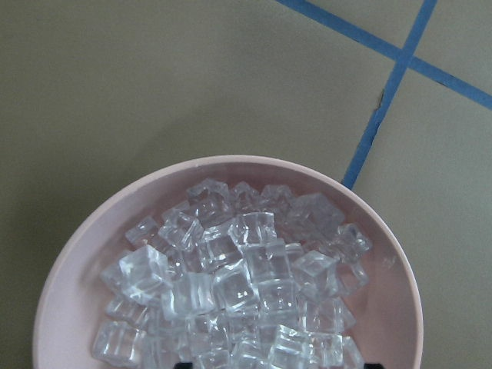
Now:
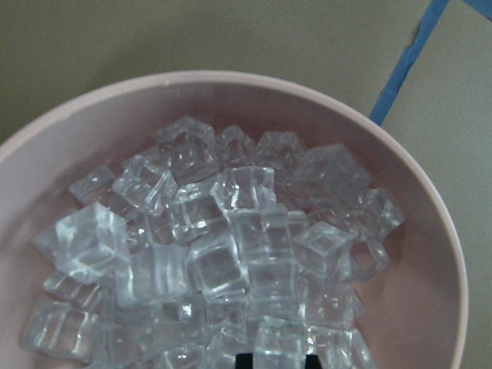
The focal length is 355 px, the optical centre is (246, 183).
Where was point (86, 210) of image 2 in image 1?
[139, 250]
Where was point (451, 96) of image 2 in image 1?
[416, 144]
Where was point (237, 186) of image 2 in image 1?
[247, 227]
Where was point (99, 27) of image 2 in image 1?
[140, 113]
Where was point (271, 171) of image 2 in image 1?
[272, 214]
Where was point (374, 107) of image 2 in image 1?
[353, 157]
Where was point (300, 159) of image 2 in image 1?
[293, 203]
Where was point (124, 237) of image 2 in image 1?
[166, 268]
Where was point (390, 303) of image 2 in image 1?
[373, 313]
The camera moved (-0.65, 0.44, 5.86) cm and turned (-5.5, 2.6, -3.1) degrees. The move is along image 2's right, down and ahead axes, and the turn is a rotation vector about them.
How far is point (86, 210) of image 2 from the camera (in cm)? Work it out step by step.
In image 1: (139, 250)
Lens distortion: small
With the camera's turn undone = (139, 250) rotated by (5.5, -2.6, 3.1) degrees = (120, 210)
Disparity in x = 120 - 86 = 34 px
Pixels from centre = 120 - 246 = -126 px
Depth = (focal length * move right - pixels from centre * move ahead) / disparity = (355 * (-0.65) - (-126) * 5.86) / 34 = (-230.75 - (-738.36)) / 34 = 507.61 / 34 = 14.9 cm
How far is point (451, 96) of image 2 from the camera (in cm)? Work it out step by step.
In image 1: (416, 144)
Lens distortion: small
With the camera's turn undone = (416, 144) rotated by (5.5, -2.6, 3.1) degrees = (402, 119)
Disparity in x = 402 - 451 = -49 px
Pixels from centre = 402 - 246 = 156 px
Depth = (focal length * move right - pixels from centre * move ahead) / disparity = (355 * (-0.65) - 156 * 5.86) / (-49) = (-230.75 - 914.16) / (-49) = -1144.91 / (-49) = 23.4 cm
